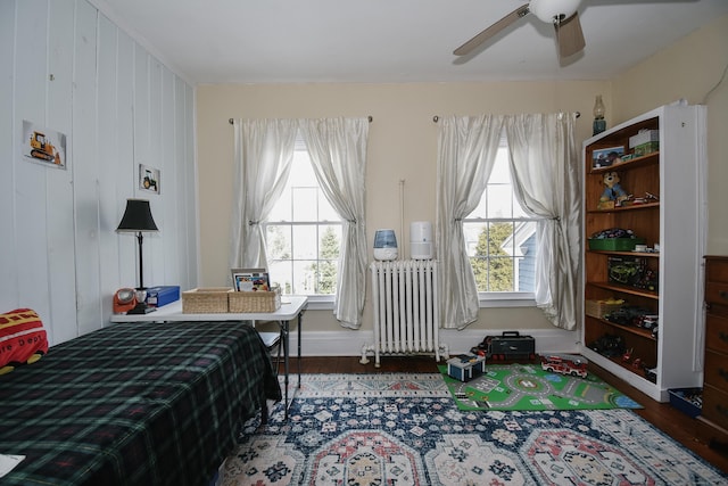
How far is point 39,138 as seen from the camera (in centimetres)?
165

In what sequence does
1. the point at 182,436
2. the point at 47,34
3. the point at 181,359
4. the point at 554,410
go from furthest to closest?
the point at 554,410, the point at 47,34, the point at 181,359, the point at 182,436

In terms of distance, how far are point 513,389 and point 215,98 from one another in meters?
3.86

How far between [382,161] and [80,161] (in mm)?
2341

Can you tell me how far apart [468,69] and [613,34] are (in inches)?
43.9

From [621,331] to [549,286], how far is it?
75 centimetres

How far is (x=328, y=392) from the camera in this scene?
2.50m

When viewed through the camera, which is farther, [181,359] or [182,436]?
[181,359]

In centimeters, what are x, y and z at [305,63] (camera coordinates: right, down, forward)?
(-53, -163, 285)

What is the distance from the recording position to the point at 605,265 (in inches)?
122

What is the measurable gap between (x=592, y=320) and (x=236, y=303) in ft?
10.8

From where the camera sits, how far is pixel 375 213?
10.6ft

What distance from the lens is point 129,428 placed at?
935mm

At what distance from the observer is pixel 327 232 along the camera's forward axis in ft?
10.9

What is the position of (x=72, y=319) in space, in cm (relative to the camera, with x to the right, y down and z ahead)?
(-171, 45, 184)

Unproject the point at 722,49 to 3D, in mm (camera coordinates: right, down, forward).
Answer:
(2582, -1391, 2256)

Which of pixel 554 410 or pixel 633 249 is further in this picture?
pixel 633 249

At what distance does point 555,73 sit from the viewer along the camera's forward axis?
309 cm

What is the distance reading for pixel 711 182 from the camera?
226 cm

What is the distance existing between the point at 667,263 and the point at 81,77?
13.5 feet

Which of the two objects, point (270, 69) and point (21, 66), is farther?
point (270, 69)

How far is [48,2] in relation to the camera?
1.73m

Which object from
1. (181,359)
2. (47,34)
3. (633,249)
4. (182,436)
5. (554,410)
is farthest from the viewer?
(633,249)
